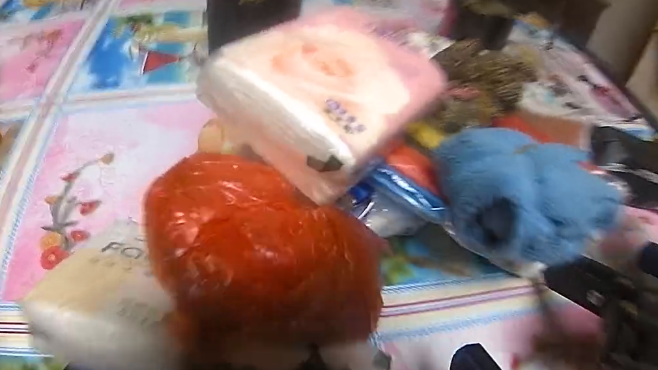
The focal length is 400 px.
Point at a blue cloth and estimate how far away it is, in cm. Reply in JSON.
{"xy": [524, 202], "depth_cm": 9.5}
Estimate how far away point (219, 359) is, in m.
0.094
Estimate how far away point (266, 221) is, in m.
0.094
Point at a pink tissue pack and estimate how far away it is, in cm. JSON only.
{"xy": [317, 90], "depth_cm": 10.7}
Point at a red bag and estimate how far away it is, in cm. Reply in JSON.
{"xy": [249, 258], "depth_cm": 9.0}
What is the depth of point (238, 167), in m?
0.105
